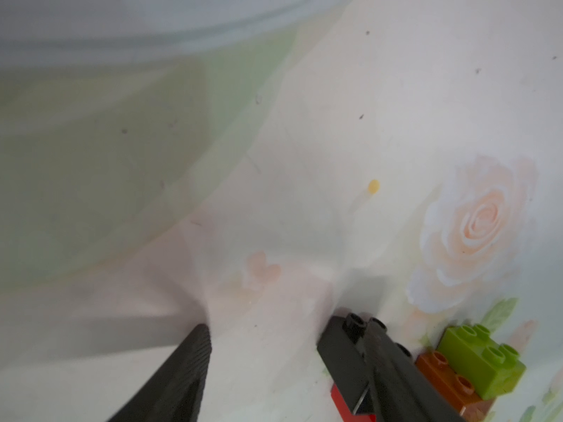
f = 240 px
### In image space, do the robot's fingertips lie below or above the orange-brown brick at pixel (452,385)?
Above.

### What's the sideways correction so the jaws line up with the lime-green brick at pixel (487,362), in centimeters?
11.8 cm to the right.

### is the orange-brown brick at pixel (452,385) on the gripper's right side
Yes.

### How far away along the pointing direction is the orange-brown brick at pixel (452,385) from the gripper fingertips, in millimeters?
20 mm.

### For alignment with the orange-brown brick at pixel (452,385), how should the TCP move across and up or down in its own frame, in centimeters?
10.0 cm to the right / 7.0 cm down.

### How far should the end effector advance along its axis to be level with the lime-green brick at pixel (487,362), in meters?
0.023 m.

